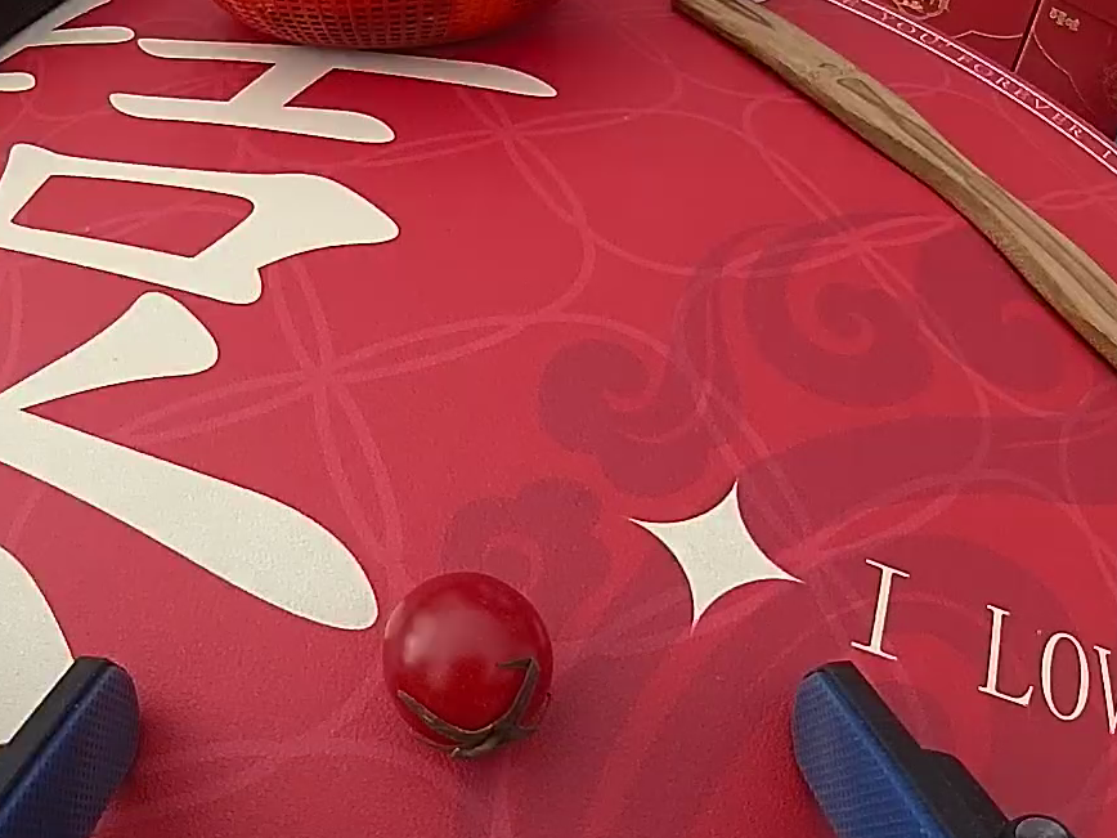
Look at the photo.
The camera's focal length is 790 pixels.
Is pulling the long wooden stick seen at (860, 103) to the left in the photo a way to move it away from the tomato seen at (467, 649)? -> No
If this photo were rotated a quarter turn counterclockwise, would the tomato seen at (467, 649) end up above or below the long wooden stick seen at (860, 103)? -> Below
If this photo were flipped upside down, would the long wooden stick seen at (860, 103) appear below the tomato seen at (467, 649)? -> Yes
